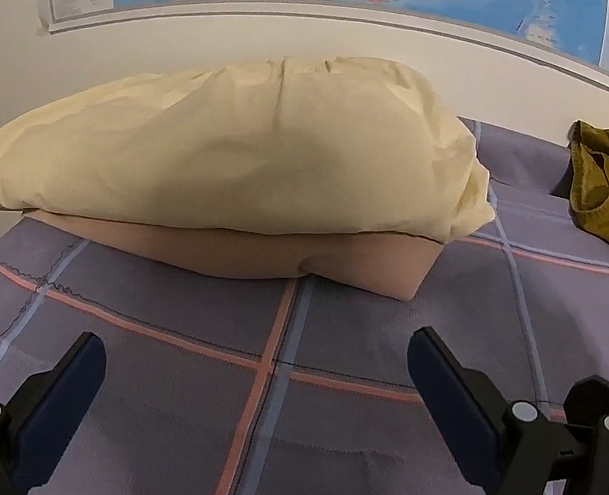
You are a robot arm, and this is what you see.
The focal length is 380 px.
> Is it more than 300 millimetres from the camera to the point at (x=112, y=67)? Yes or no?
Yes
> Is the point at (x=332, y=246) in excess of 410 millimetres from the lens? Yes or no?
No
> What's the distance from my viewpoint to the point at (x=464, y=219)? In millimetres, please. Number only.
241
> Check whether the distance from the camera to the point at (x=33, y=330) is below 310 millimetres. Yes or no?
Yes
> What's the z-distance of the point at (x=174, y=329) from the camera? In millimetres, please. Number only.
206
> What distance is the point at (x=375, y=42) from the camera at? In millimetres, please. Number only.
402
